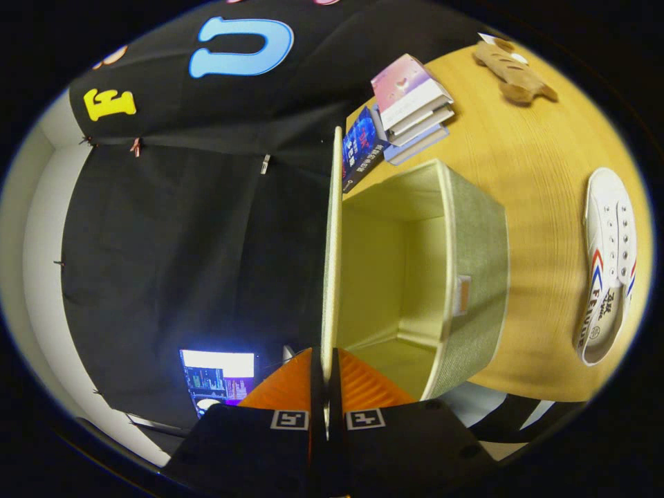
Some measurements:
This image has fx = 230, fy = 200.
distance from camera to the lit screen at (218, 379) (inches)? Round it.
30 inches.
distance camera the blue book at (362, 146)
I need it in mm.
503 millimetres.
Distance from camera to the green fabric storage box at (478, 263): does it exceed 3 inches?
Yep.
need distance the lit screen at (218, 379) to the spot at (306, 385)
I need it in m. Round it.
1.01 metres.
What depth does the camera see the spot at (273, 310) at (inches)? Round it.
38 inches.
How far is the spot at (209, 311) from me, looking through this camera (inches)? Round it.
33 inches.
